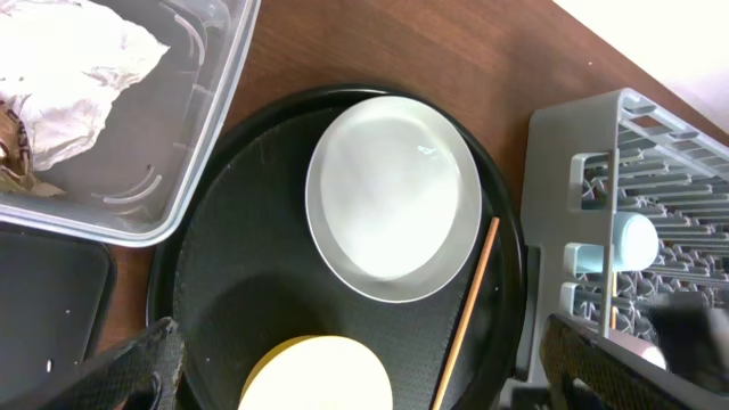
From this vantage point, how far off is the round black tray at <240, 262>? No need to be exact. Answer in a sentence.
The z-distance from the camera to the round black tray at <240, 262> is 290 mm.
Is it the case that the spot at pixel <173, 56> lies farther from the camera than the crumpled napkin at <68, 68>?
yes
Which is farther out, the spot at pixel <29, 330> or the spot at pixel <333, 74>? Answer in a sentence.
As for the spot at pixel <29, 330> and the spot at pixel <333, 74>, the farther away is the spot at pixel <333, 74>.
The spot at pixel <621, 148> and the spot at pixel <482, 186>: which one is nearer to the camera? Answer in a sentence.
The spot at pixel <621, 148> and the spot at pixel <482, 186> differ in depth, and the closer of them is the spot at pixel <482, 186>.
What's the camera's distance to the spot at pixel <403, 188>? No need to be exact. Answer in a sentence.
The z-distance from the camera to the spot at pixel <403, 188> is 363 mm.
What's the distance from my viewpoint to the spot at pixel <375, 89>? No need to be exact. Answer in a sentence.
The range from the camera to the spot at pixel <375, 89> is 341 mm.
